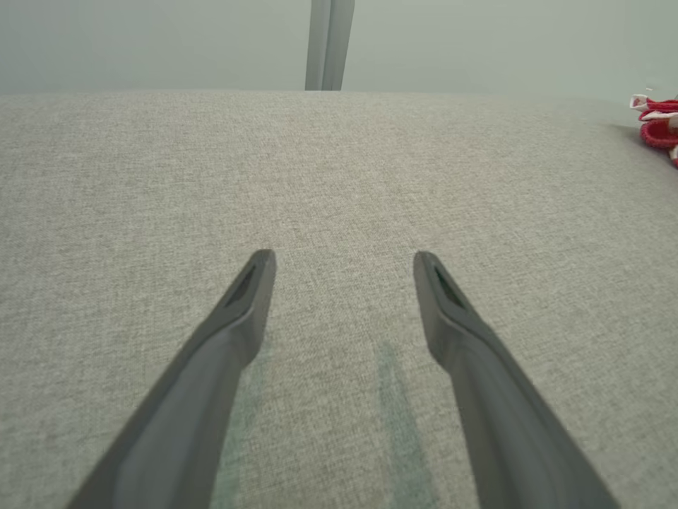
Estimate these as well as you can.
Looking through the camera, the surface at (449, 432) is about 0.115 m away.
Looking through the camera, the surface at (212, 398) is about 0.066 m away.
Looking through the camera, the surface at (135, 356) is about 0.112 m away.
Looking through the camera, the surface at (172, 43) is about 0.477 m away.
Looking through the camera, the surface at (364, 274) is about 0.152 m away.
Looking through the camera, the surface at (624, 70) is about 0.821 m away.
